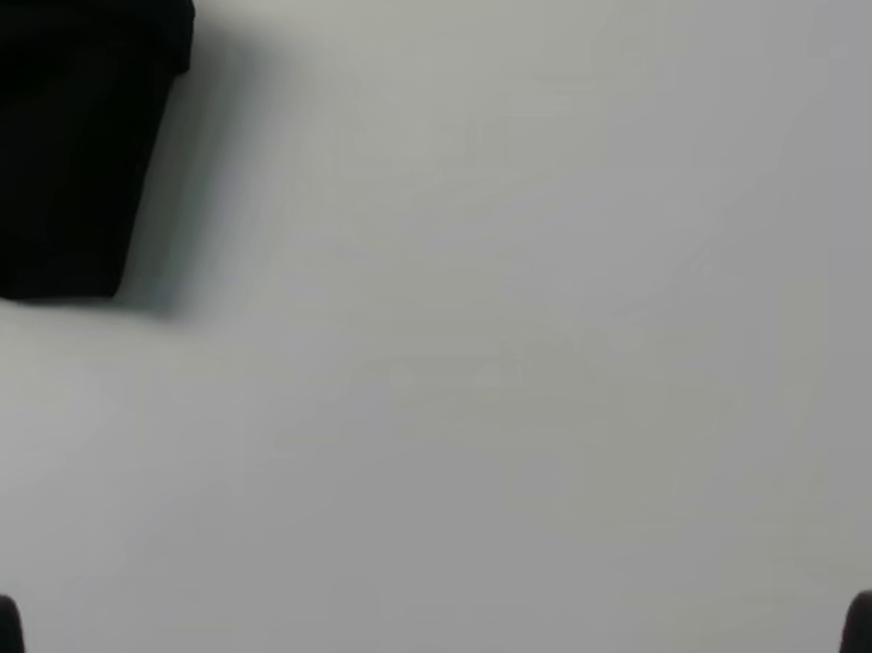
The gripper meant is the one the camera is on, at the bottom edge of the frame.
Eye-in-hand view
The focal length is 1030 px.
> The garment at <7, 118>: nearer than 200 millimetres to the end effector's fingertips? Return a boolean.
False
